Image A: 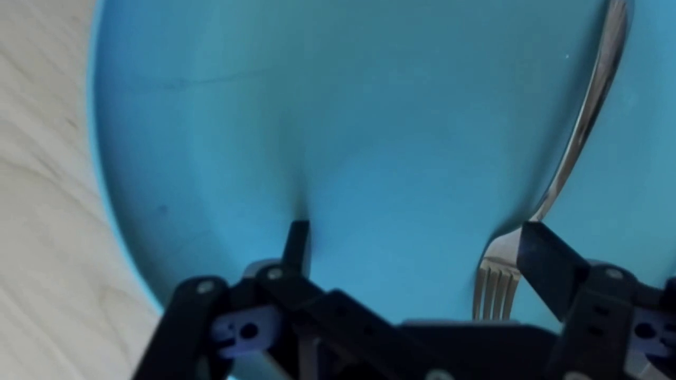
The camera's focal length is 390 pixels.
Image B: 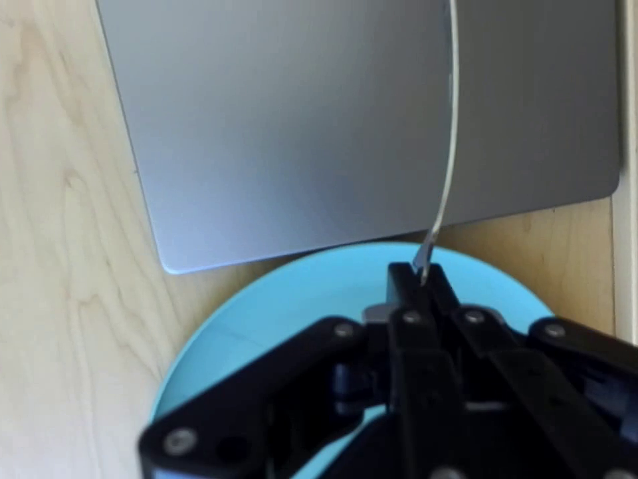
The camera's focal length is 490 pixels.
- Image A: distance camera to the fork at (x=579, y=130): 17 cm
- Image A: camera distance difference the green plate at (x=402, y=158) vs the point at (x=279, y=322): 5 cm
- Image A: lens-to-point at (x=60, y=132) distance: 14 cm
